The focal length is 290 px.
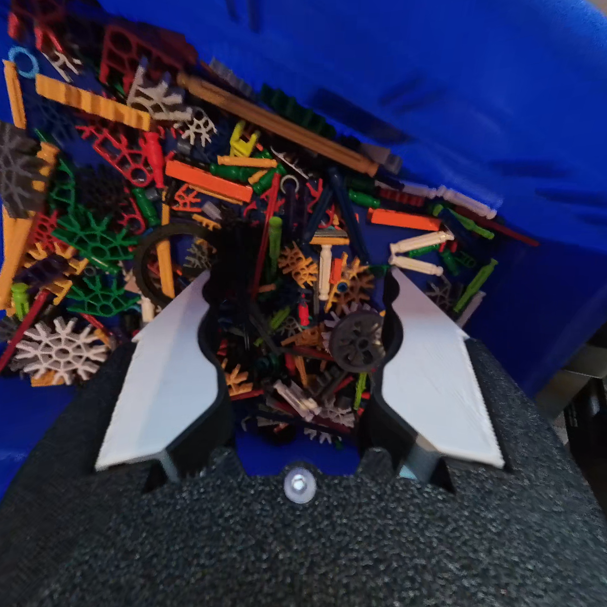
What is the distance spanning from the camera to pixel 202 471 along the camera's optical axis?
69 millimetres

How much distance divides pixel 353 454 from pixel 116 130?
9.29 inches

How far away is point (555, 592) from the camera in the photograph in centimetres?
4.1

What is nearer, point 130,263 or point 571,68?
point 571,68

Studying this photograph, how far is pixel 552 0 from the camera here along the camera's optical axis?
0.137 feet

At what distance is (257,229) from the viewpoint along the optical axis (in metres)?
0.14

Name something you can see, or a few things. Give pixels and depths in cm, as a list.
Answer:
- blue plastic bin [447,67]: 6.2 cm

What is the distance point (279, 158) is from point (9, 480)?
0.19m

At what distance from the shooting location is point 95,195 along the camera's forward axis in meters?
0.13

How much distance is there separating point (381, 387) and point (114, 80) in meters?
0.15

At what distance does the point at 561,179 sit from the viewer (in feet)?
0.29

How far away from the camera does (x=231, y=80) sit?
0.11 meters

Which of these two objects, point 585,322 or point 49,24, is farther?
point 585,322

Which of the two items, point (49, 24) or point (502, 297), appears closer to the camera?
point (49, 24)

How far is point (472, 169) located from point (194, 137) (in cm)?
11.6

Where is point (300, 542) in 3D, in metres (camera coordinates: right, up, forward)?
(0.000, -0.037, 0.045)

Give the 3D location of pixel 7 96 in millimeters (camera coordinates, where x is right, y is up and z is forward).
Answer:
(-118, 82, 115)

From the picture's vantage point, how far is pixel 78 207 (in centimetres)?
13.3
